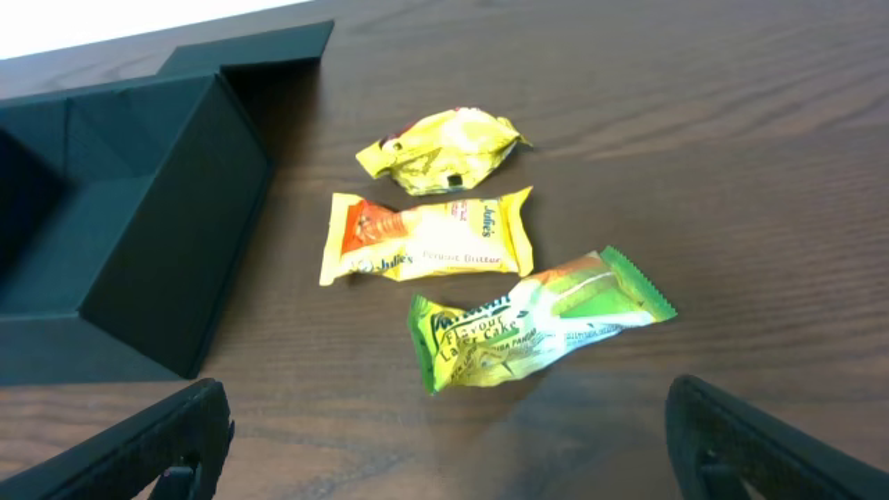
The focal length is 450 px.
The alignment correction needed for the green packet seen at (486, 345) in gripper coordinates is 20 mm right and 53 mm down.
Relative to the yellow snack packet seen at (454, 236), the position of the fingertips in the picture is lower.
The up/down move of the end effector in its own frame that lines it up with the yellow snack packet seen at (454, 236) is 28 mm down.
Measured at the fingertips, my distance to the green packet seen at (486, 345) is 110 mm.
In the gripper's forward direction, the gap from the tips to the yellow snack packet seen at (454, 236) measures 161 mm.
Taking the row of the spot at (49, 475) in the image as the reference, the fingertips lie above it.
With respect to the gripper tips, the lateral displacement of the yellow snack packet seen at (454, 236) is 7 mm right.
